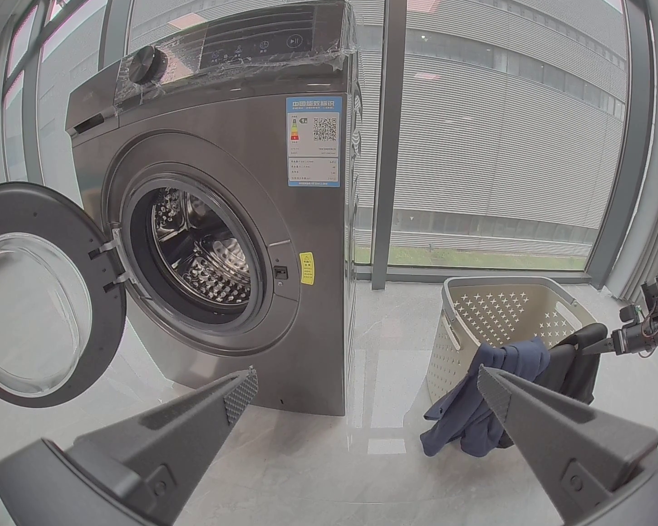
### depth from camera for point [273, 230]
around 0.339 meters

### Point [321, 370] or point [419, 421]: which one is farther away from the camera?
point [419, 421]

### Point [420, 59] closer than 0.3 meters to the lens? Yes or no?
no

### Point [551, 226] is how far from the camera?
around 0.972 meters

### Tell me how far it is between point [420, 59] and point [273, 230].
around 1.004 meters

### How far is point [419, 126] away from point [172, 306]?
around 1.088 meters

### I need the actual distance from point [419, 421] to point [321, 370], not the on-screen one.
around 0.346 meters

